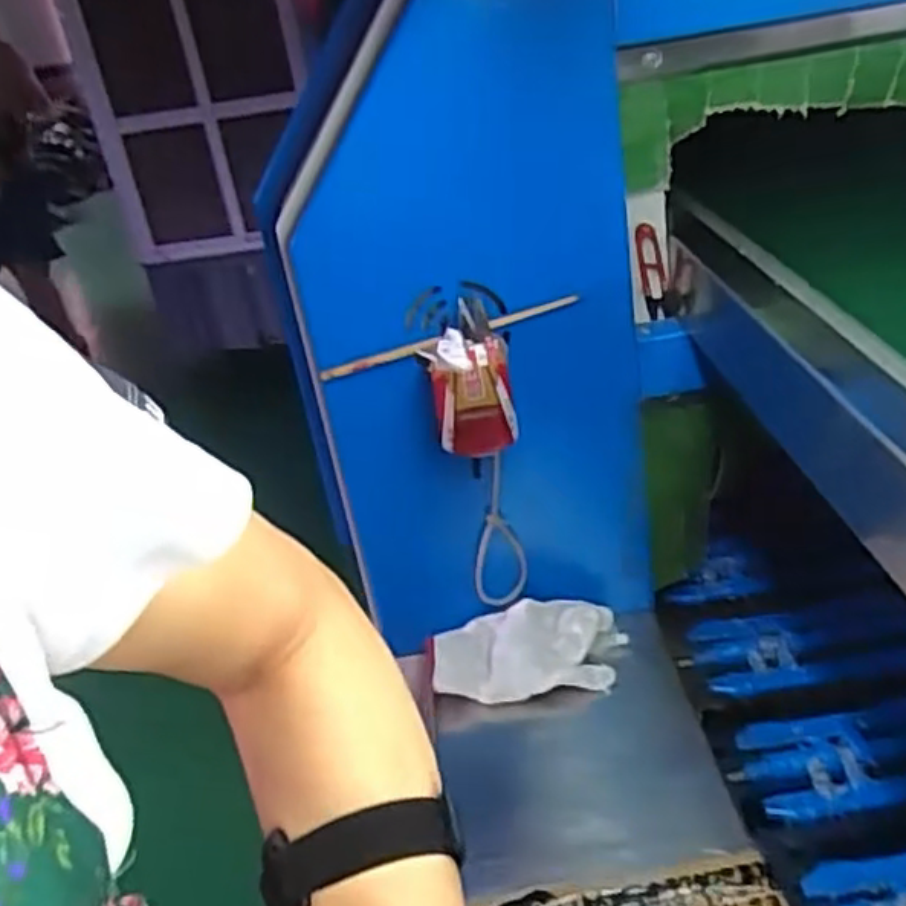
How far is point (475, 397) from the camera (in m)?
0.735
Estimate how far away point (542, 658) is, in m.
0.846
